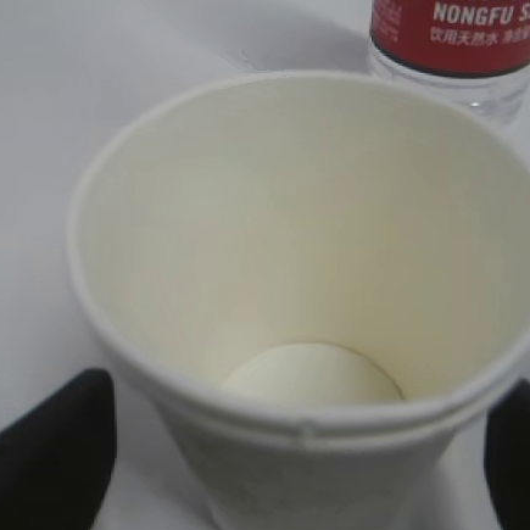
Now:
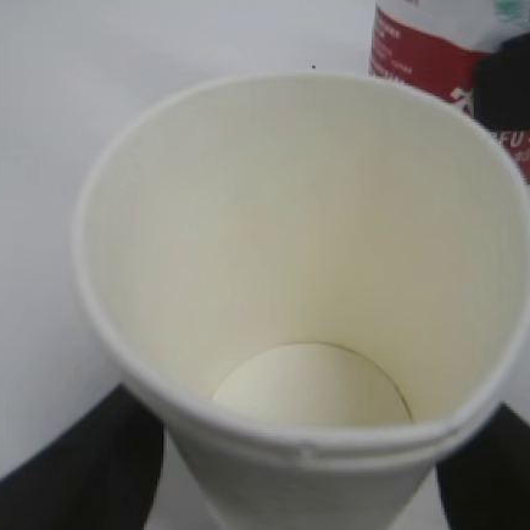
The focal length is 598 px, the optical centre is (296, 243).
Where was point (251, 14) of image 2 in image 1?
out of view
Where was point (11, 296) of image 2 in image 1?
[36, 167]
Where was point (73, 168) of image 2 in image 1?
[96, 68]
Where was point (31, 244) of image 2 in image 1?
[55, 127]
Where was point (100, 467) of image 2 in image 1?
on the gripper
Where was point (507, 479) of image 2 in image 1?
on the gripper
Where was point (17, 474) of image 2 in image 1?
on the gripper
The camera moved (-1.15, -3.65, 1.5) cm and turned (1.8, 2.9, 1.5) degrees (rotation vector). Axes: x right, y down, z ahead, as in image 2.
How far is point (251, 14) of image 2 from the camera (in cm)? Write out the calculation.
In image 1: out of view, so can't triangulate
Depth ≈ 37.3 cm
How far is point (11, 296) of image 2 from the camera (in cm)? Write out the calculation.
In image 1: (36, 167)
Lens distortion: small
Corrected for the turn = (36, 167) rotated by (-1.8, -2.9, -1.5) degrees = (-2, 192)
Parallax in y = 192 − 296 = -104 px
Pixels from centre = 192 − 243 = -51 px
Depth = (focal length × move down − pixels from centre × move ahead) ÷ parallax = (598 × (-3.65) − (-51) × 1.5) ÷ (-104) = (-2182.7 − (-76.5)) ÷ (-104) = -2106.2 ÷ (-104) = 20.3 cm
